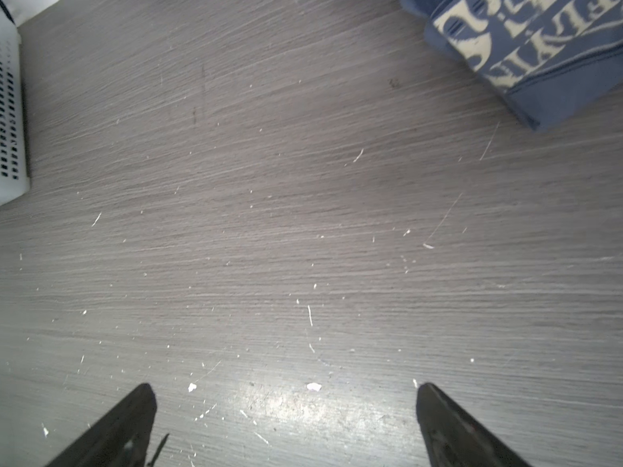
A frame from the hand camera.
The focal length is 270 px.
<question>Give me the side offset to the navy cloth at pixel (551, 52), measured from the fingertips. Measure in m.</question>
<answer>Right by 0.15 m</answer>
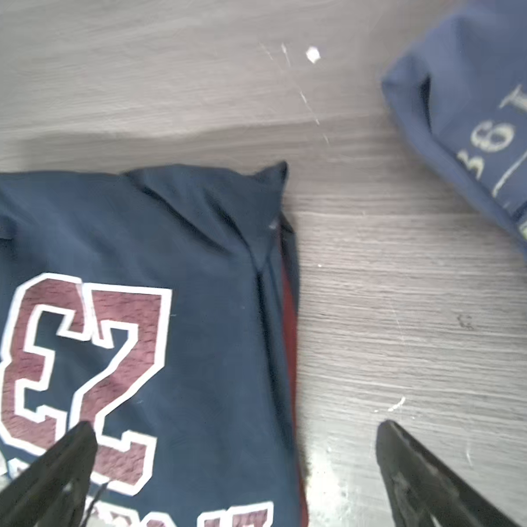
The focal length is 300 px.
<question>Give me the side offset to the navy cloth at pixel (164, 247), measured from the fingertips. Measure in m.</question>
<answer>Left by 0.05 m</answer>
